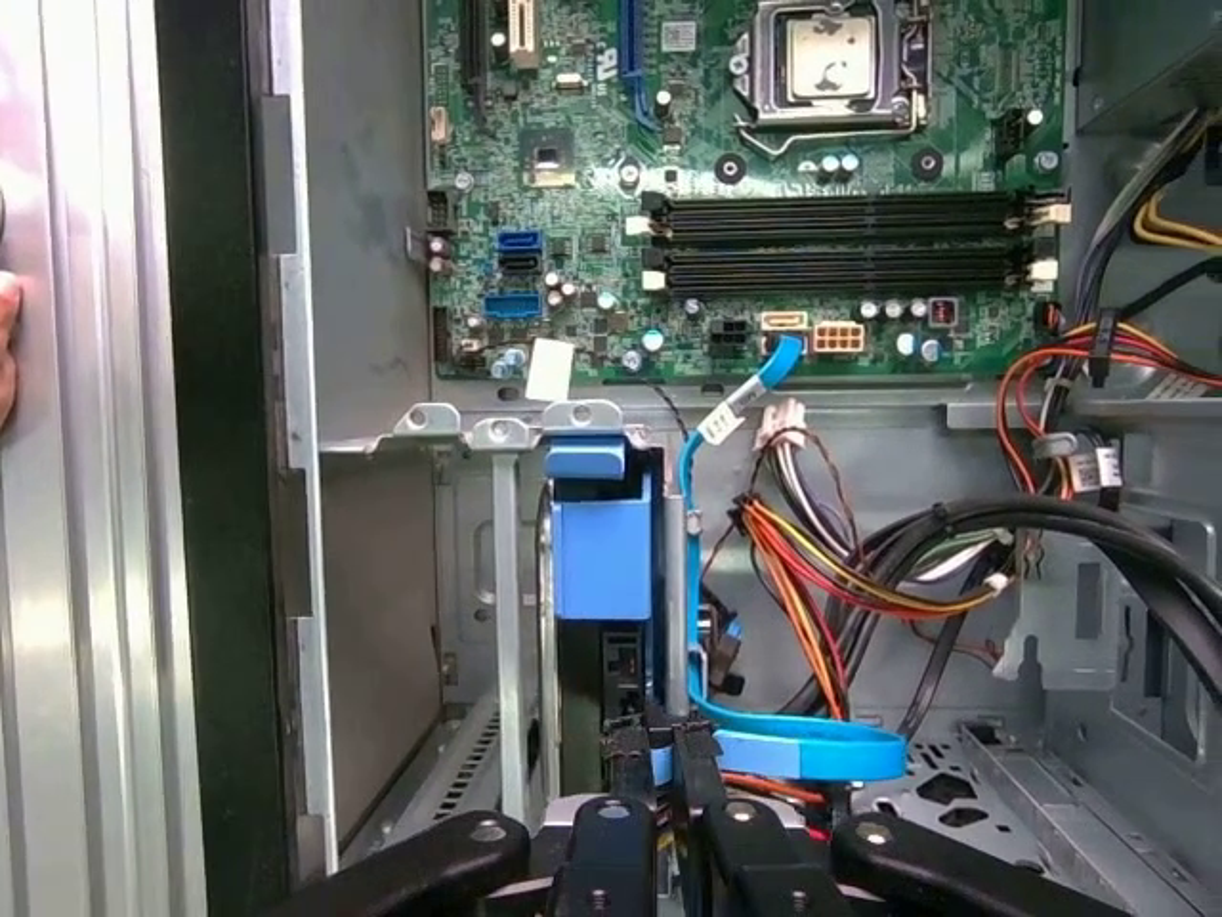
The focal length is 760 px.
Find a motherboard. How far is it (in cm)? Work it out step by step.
Location: (676, 182)
Edge pixels: (428, 191), (1060, 191)
Span in the image = 1060 - 428 = 632 px
Actual span: about 24.0 cm
Distance from the camera = focal length * actual span / span in the image = 760 * 24.0 / 632 = 28.9 cm
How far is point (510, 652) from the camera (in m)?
0.174
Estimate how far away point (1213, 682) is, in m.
0.186
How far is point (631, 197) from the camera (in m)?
0.300
